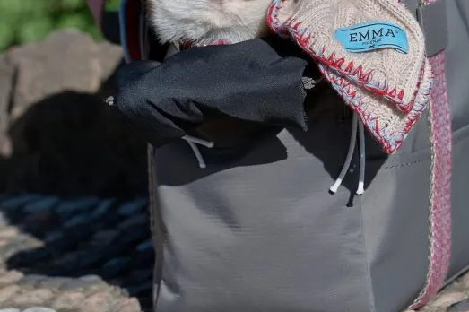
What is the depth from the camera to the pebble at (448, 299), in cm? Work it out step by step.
Edges: (430, 308), (462, 292)
True span across the line of sight ≈ 8.9 cm
Span in pixels = √((462 - 430)² + (308 - 292)²) = 36 px
Focal length ≈ 1060 px
Distance = focal length · true span / span in pixels = 1060 · 8.9 / 36 = 262.1 cm
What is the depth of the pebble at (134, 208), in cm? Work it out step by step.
Edges: (117, 211), (147, 203)
True span across the line of sight ≈ 10.7 cm
Span in pixels = √((147 - 117)² + (211 - 203)²) = 31 px
Distance = focal length · true span / span in pixels = 1060 · 10.7 / 31 = 365.9 cm
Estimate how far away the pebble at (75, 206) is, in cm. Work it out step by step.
Edges: (55, 209), (96, 203)
True span across the line of sight ≈ 14.7 cm
Span in pixels = √((96 - 55)² + (209 - 203)²) = 41 px
Distance = focal length · true span / span in pixels = 1060 · 14.7 / 41 = 380.0 cm
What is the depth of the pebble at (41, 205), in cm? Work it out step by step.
Edges: (25, 204), (57, 204)
True span across the line of sight ≈ 11.6 cm
Span in pixels = 57 - 25 = 32 px
Distance = focal length · true span / span in pixels = 1060 · 11.6 / 32 = 384.2 cm
